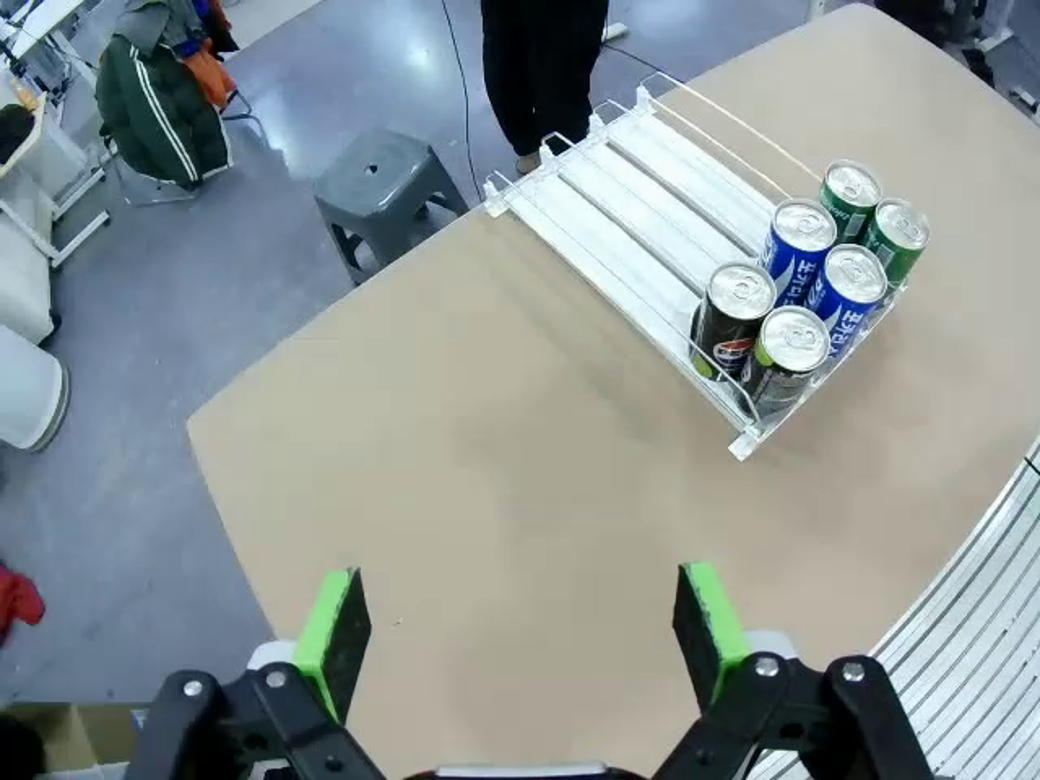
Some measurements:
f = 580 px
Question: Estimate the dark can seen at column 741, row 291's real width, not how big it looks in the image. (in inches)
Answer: 2.0

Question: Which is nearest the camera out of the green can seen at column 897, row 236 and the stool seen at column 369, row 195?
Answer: green can

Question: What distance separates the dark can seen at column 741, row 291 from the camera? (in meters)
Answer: 0.408

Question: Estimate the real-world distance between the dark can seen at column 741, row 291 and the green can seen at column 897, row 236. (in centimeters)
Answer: 14.4

